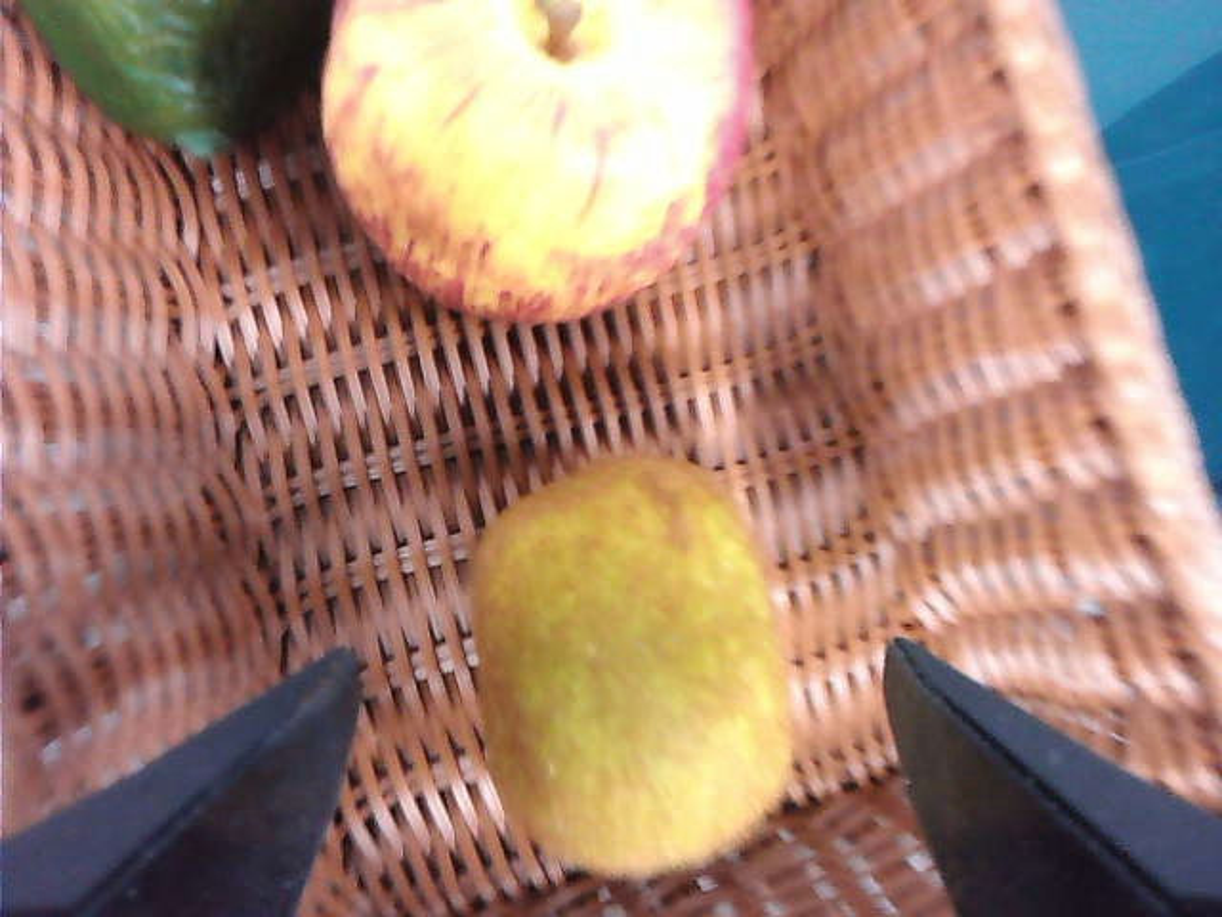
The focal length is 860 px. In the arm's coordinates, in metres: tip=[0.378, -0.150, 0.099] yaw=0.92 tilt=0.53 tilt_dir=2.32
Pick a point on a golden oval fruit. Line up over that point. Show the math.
Golden oval fruit: pixel (631, 660)
Spot straight below the gripper: (622, 660)
Gap right in the picture ≈ 0.001 m
Gap up in the picture ≈ 0.001 m
Picture right, in the arm's axes = (cos(yaw), sin(yaw)) = (cos(0.92), sin(0.92)) = (0.606, 0.796)
Picture up, in the arm's axes = (-sin(yaw), cos(yaw)) = (-0.796, 0.606)
Move = gap right · picture right + gap up · picture up = 0.001 · (0.606, 0.796) + 0.001 · (-0.796, 0.606) = (0.000, 0.001) m
Target = tip + move = (0.378, -0.150) + (0.000, 0.001) = (0.378, -0.149) m
Length of the move = √(0.000² + 0.001²) = 0.001 m
Already lined up (within 0.02 m)? 0.001 < 0.02, so yes
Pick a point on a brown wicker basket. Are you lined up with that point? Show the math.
Brown wicker basket: pixel (957, 383)
Spot straight below the gripper: (622, 660)
Gap right in the picture ≈ 0.068 m
Gap up in the picture ≈ 0.051 m
Picture right, in the arm's axes = (cos(yaw), sin(yaw)) = (cos(0.92), sin(0.92)) = (0.606, 0.796)
Picture up, in the arm's axes = (-sin(yaw), cos(yaw)) = (-0.796, 0.606)
Move = gap right · picture right + gap up · picture up = 0.068 · (0.606, 0.796) + 0.051 · (-0.796, 0.606) = (0.001, 0.085) m
Target = tip + move = (0.378, -0.150) + (0.001, 0.085) = (0.379, -0.065) m
Length of the move = √(0.001² + 0.085²) = 0.085 m
Lined up (within 0.02 m)? 0.085 ≥ 0.02, so no
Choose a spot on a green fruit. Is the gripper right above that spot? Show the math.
Green fruit: pixel (170, 69)
Spot straight below the gripper: (622, 660)
Gap right in the picture ≈ -0.076 m
Gap up in the picture ≈ 0.099 m
Picture right, in the arm's axes = (cos(yaw), sin(yaw)) = (cos(0.92), sin(0.92)) = (0.606, 0.796)
Picture up, in the arm's axes = (-sin(yaw), cos(yaw)) = (-0.796, 0.606)
Move = gap right · picture right + gap up · picture up = -0.076 · (0.606, 0.796) + 0.099 · (-0.796, 0.606) = (-0.125, -0.001) m
Target = tip + move = (0.378, -0.150) + (-0.125, -0.001) = (0.253, -0.151) m
Length of the move = √((-0.125)² + (-0.001)²) = 0.125 m
Lined up (within 0.02 m)? 0.125 ≥ 0.02, so no
